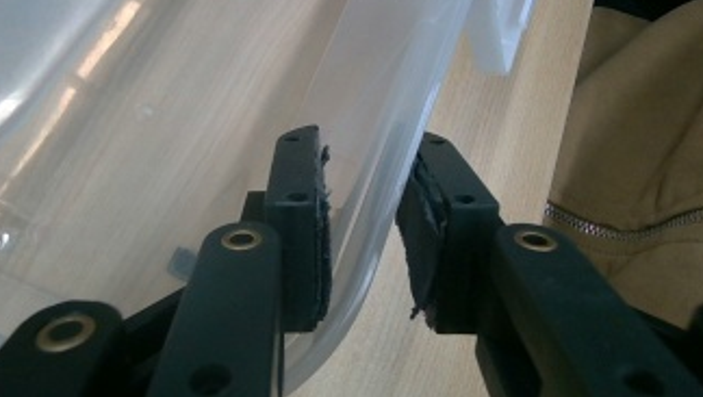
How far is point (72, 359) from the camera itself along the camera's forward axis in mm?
53

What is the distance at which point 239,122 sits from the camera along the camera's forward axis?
0.185m

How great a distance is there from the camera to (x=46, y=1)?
6.84 inches

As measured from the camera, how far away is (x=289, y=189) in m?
0.084

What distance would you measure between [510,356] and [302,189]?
0.043 m

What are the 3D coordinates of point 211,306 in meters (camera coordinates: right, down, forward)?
(-0.018, 0.014, 0.061)

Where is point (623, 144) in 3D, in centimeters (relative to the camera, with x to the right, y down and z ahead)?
(14.1, -2.8, 25.0)

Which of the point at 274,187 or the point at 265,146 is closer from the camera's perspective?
the point at 274,187

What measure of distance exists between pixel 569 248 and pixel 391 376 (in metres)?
0.121

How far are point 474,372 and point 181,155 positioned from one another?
0.140 meters

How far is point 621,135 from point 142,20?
0.239m

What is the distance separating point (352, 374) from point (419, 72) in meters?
0.122

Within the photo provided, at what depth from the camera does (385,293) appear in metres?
0.186

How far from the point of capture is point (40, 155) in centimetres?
16.1

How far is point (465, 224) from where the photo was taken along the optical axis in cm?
8.1

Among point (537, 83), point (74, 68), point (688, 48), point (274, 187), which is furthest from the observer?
point (688, 48)

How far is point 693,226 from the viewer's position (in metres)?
0.187

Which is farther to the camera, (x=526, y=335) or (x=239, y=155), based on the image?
(x=239, y=155)

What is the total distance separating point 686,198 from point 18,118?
261 mm

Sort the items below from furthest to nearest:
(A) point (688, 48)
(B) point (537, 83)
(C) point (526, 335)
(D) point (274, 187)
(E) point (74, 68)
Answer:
(A) point (688, 48), (B) point (537, 83), (E) point (74, 68), (D) point (274, 187), (C) point (526, 335)

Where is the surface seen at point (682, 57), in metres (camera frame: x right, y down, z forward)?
(0.178, -0.076, 0.259)

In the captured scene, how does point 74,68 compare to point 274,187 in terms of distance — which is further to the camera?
point 74,68

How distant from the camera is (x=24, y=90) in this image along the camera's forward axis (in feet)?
0.538
